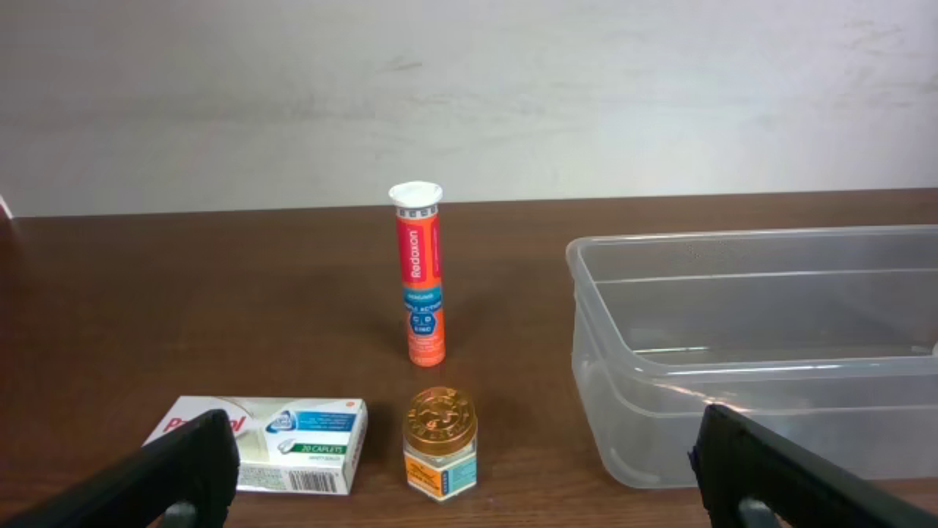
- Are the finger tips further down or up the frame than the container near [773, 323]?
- down
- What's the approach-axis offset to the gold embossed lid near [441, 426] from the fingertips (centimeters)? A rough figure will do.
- 11 cm
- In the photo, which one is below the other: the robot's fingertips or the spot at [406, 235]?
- the robot's fingertips
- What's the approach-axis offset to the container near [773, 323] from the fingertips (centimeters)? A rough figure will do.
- 23 cm
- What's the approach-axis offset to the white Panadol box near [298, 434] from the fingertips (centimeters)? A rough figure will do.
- 13 cm
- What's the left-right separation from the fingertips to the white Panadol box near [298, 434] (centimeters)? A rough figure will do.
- left 10 cm
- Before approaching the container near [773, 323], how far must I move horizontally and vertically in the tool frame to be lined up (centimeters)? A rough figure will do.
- right 23 cm, down 12 cm
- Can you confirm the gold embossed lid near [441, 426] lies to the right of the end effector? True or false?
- false
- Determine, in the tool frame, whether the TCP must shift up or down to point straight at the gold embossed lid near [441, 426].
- down
